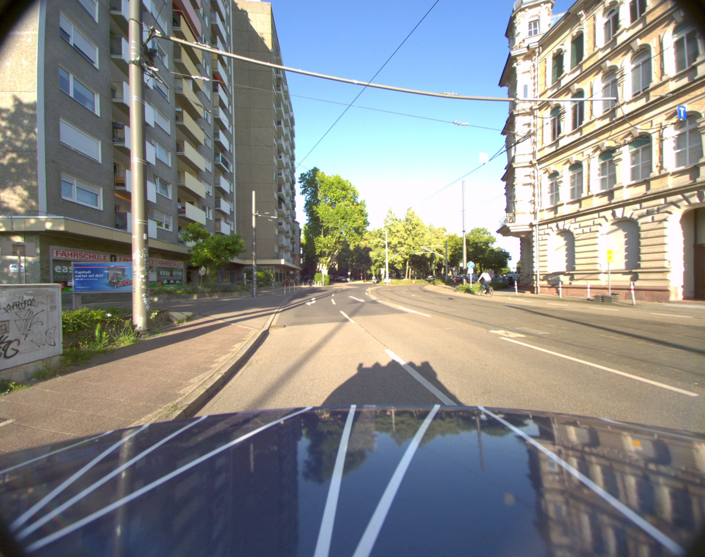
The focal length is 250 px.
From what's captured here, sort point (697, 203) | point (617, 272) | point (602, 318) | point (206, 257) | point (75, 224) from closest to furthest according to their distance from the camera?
point (602, 318)
point (697, 203)
point (75, 224)
point (617, 272)
point (206, 257)

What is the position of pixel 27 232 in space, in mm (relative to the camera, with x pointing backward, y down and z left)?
(-11040, -2169, 14549)

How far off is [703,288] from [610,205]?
5130 millimetres

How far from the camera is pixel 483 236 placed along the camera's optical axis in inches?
2806

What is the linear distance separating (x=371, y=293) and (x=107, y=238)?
18.7 m

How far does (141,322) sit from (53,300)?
88.6 inches

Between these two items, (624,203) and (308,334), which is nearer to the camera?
(308,334)

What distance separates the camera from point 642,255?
11890 millimetres

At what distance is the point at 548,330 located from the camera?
23.7 ft

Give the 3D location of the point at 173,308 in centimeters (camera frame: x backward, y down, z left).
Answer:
(-1278, 138, 932)

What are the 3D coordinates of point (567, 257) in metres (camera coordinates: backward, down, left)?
(-15.52, -1.51, -13.40)

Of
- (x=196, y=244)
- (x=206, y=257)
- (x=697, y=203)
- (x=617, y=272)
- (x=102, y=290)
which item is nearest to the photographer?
(x=102, y=290)

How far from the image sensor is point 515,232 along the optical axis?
17852 mm

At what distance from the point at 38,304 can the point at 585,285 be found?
68.8 feet

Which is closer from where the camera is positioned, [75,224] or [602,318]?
[602,318]

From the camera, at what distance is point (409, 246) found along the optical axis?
53.5m

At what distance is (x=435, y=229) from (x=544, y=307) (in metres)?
66.7

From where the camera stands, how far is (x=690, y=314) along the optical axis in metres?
9.56

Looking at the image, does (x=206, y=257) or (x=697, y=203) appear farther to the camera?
(x=206, y=257)

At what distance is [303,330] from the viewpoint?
321 inches

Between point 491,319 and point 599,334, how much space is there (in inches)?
113

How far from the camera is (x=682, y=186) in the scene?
10.7 m

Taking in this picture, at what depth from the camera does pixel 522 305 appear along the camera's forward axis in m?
13.3
